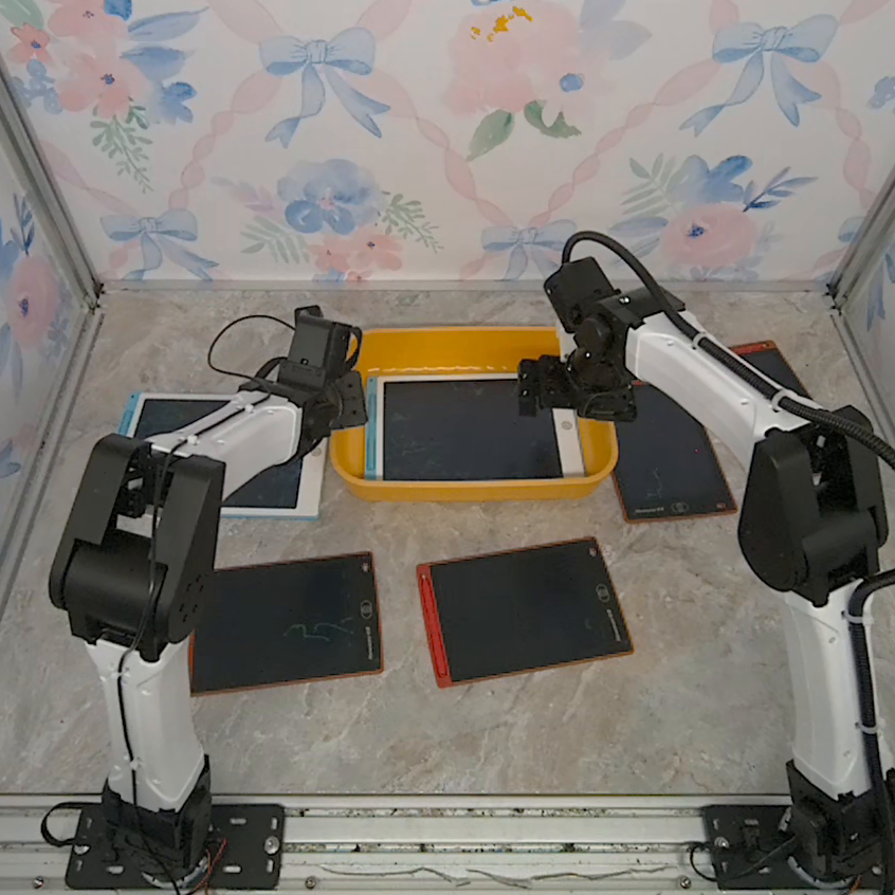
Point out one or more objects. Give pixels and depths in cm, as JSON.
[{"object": "aluminium mounting rail", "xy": [344, 852], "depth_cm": 76.9}]
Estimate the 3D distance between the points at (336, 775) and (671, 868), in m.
0.332
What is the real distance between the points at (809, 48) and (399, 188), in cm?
55.1
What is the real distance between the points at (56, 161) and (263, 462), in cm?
66.3
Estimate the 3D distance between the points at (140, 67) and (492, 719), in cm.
87.3
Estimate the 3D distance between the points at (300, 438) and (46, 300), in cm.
62.8
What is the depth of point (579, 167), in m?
1.107
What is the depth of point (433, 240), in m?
1.207
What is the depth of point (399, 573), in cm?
93.7
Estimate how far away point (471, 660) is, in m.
0.866
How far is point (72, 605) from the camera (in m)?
0.530
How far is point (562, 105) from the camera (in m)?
1.031
